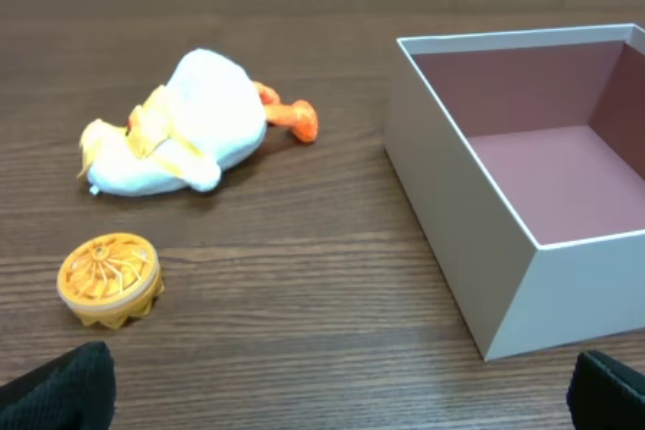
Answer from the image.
Of the two sideways gaps around the duck, is the gap to the left border the larger one? no
Tearing strips off a print of this image starting at its top, which of the duck or the round toy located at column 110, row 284 is torn away first? the duck
Hand placement for shoving the duck away from the gripper: left or right side of it, from the camera's view? right
Is nudging the round toy to the left in the camera frame the way to close the gap between it and the gripper? no
Reading the photo row by row from the top, which of the round toy or the duck would you reach first? the duck
If a pan meant to centre the round toy went the wrong way, which edge of the view would the round toy drift toward, left or right? left
